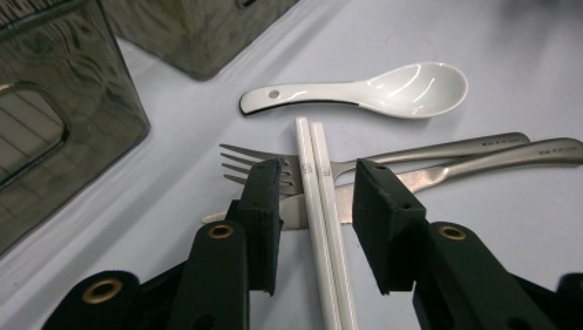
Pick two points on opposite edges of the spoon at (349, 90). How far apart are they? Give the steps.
True size ≈ 12.6 cm
Endpoints: (253, 90), (466, 90)
Size in the image = 466 - 253 = 213 px
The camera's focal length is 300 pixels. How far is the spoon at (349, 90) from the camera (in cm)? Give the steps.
Depth = focal length * true size / size in the image = 300 * 12.6 / 213 = 17.7 cm
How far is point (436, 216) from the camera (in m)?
0.158
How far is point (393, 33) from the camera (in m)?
0.231
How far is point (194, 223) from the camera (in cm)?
14.1
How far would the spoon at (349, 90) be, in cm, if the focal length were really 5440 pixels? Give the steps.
Depth = focal length * true size / size in the image = 5440 * 12.6 / 213 = 321.8 cm
